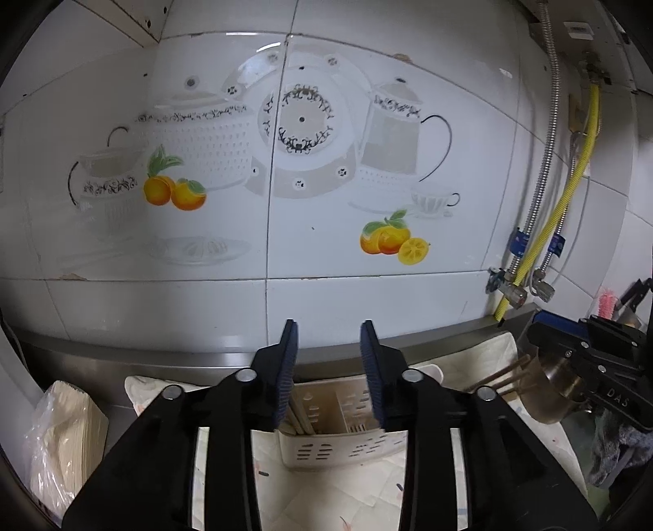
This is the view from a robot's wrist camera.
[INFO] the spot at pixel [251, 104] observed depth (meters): 0.179
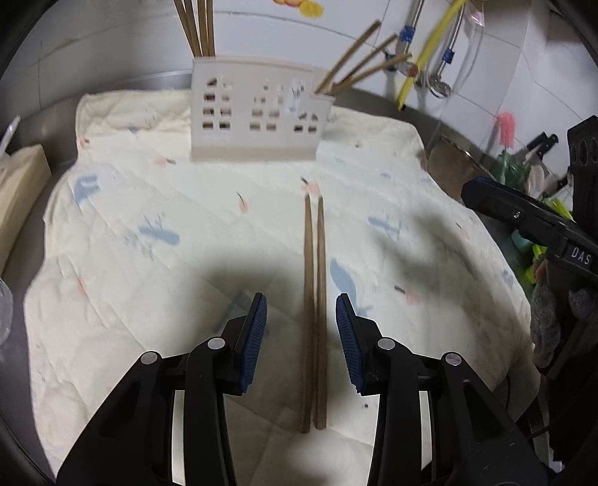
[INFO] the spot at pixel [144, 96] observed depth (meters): 0.230
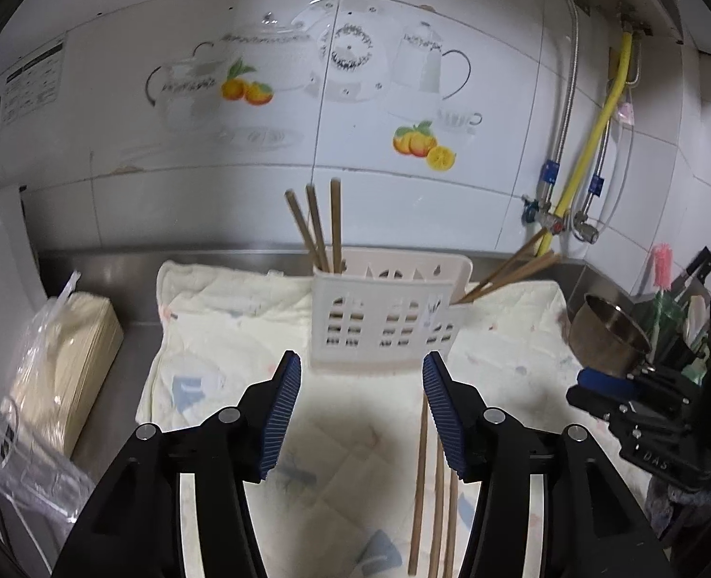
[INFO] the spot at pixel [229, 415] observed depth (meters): 0.075
